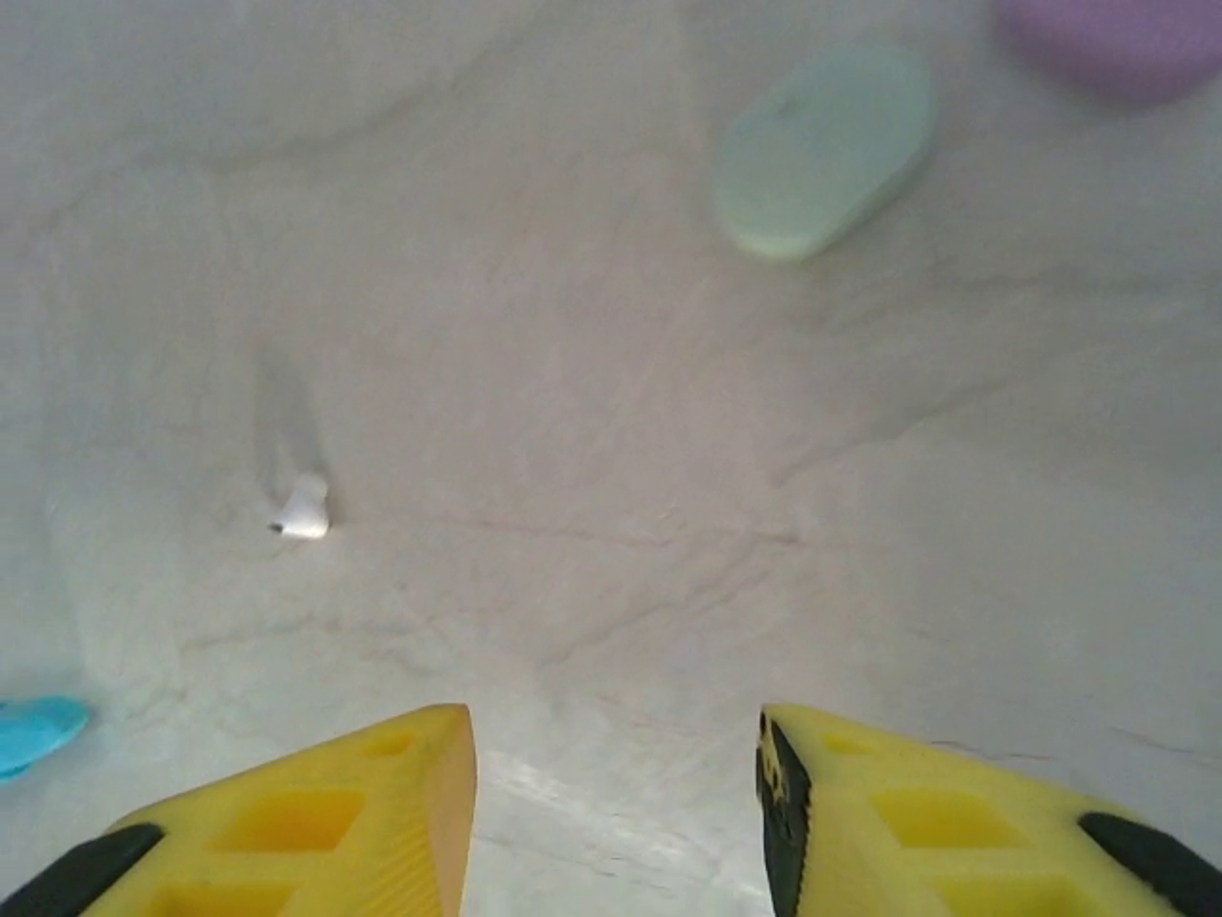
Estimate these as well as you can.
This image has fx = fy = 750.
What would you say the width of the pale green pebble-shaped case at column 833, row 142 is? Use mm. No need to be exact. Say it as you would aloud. Forty-one millimetres.
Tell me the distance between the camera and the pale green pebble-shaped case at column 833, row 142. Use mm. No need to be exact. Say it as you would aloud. One hundred eighty-eight millimetres.
